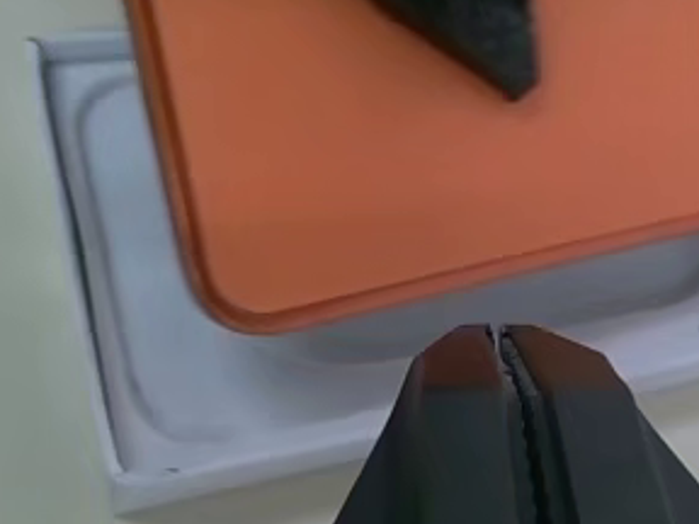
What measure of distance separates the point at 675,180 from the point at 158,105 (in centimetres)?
9.6

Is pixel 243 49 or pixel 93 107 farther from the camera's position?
pixel 93 107

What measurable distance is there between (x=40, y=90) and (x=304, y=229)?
89 mm

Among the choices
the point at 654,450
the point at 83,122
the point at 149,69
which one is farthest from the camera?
the point at 83,122

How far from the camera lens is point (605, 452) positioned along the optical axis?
0.230 feet

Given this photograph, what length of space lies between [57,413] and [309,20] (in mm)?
86

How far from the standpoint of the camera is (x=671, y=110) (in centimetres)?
17.8

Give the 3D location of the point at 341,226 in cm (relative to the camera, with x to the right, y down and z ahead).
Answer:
(-0.1, -0.6, 15.4)

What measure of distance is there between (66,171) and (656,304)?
135 millimetres

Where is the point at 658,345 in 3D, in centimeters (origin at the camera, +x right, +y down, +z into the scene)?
(7.1, 1.9, 21.6)

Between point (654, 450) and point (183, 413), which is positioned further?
point (183, 413)

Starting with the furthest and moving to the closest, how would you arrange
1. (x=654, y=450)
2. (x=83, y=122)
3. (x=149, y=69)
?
(x=83, y=122) → (x=149, y=69) → (x=654, y=450)

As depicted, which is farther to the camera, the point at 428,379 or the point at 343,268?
the point at 343,268

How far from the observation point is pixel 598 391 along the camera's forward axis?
77mm

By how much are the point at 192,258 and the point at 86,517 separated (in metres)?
0.06

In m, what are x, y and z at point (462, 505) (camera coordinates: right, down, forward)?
(0.008, 0.017, 0.066)

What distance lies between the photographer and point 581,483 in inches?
2.63

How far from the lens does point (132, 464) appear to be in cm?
17.8

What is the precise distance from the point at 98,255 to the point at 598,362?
13.6 centimetres

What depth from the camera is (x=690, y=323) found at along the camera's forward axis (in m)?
0.22

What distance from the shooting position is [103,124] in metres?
0.21

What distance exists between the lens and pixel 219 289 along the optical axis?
0.489 feet

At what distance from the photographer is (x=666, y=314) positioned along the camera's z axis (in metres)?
0.22
